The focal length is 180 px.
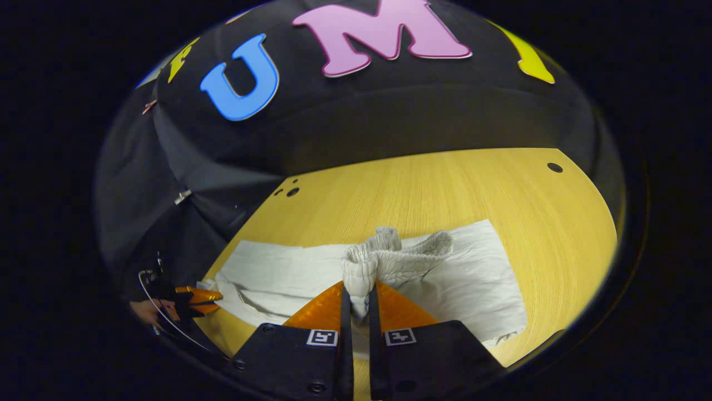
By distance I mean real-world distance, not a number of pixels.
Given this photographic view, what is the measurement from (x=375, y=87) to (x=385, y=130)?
15.8 centimetres

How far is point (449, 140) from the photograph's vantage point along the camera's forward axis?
1.594ft

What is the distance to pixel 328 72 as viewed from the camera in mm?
356

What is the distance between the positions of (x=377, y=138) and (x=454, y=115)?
0.871ft

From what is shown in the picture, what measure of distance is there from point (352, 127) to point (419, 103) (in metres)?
0.226

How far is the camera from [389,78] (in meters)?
0.368

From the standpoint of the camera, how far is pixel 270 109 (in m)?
0.473

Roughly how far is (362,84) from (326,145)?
10.58 inches

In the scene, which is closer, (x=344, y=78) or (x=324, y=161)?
(x=344, y=78)

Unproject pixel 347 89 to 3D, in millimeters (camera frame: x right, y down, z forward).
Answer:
(-28, -376, 412)

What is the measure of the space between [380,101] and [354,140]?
0.571 feet

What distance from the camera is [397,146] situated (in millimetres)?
549

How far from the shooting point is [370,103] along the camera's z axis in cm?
44.1

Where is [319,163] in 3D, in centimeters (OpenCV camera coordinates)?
(-14.4, -17.8, 64.7)

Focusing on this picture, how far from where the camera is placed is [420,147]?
0.534 metres

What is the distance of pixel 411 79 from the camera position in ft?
1.169

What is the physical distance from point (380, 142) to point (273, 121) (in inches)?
15.05

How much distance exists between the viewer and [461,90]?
340 mm

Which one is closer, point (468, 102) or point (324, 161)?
point (468, 102)

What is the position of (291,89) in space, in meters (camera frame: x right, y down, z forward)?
(-0.202, -0.402, 0.415)
